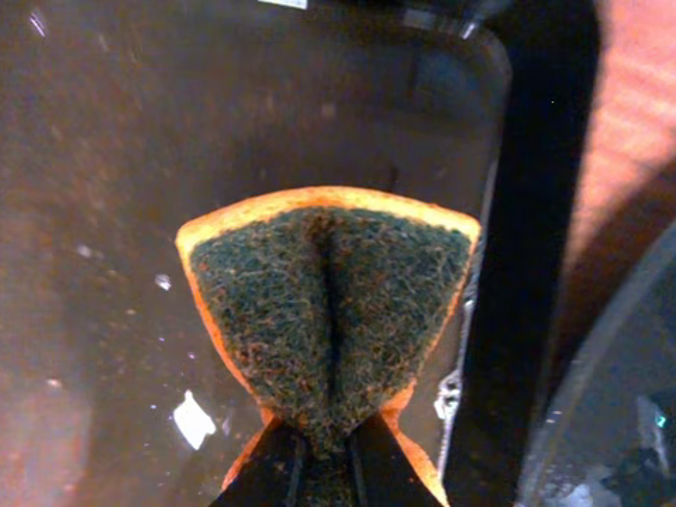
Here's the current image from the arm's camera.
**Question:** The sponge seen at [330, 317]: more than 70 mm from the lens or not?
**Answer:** yes

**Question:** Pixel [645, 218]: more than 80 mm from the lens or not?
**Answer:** yes

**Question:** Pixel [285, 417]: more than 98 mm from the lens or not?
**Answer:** no

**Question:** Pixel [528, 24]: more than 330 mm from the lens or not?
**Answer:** no

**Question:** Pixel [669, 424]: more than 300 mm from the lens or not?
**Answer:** no

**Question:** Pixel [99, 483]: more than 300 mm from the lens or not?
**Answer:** no

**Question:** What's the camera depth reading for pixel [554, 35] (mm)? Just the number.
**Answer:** 143

